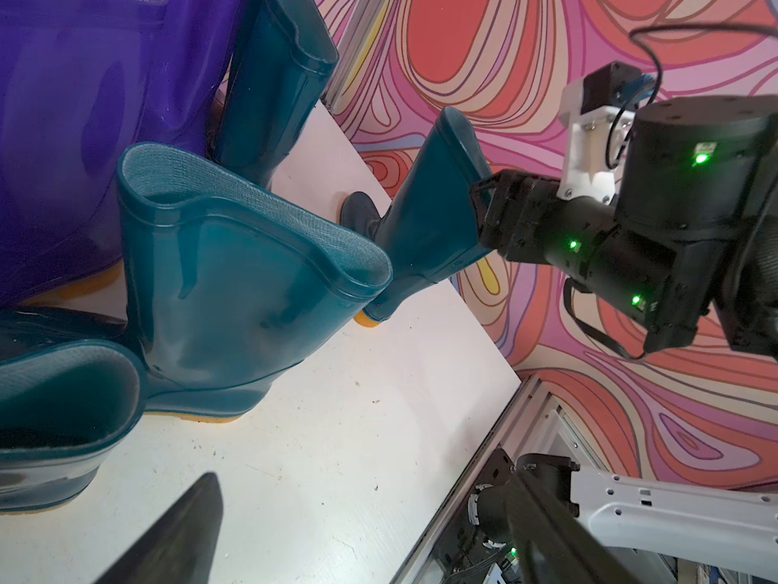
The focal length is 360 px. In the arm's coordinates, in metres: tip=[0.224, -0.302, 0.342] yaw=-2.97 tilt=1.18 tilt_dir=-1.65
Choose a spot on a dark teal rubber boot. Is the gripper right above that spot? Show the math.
Dark teal rubber boot: pixel (427, 234)
Where the gripper would land: (174, 552)
Error right in the image ~ 0.171 m
Error up in the image ~ 0.292 m
Image right, in the arm's axes = (cos(yaw), sin(yaw)) = (cos(-2.97), sin(-2.97)) = (-0.985, -0.171)
Image up, in the arm's axes = (-sin(yaw), cos(yaw)) = (0.171, -0.985)
Move = error right * image right + error up * image up = 0.171 * (-0.985, -0.171) + 0.292 * (0.171, -0.985) = (-0.119, -0.317) m
Target = tip + move = (0.224, -0.302) + (-0.119, -0.317) = (0.105, -0.619) m
Length of the move = sqrt((-0.119)**2 + (-0.317)**2) = 0.339 m
Lined up (within 0.02 m)? 0.339 >= 0.02, so no
